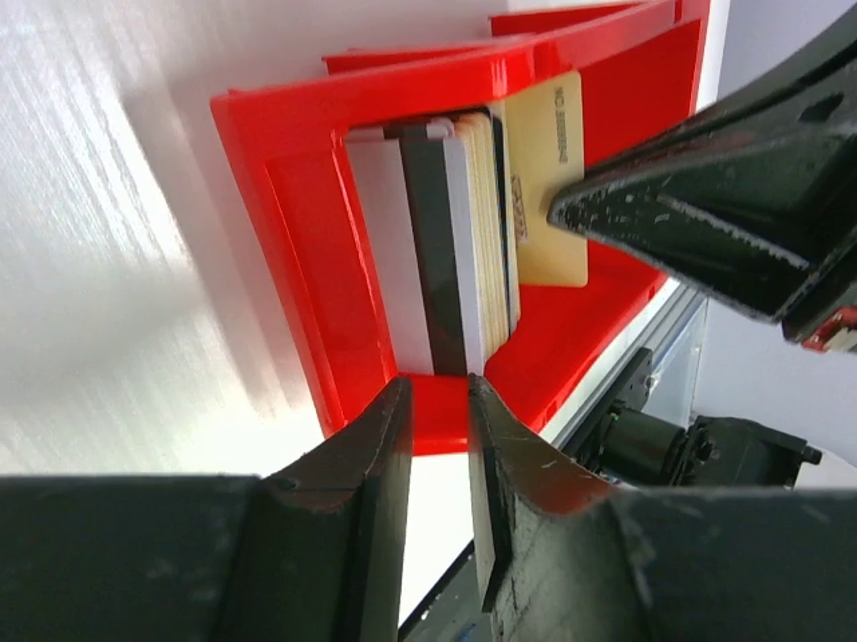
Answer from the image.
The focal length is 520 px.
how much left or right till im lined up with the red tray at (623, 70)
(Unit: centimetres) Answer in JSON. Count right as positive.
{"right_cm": 8}
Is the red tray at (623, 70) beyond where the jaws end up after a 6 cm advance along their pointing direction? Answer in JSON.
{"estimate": true}
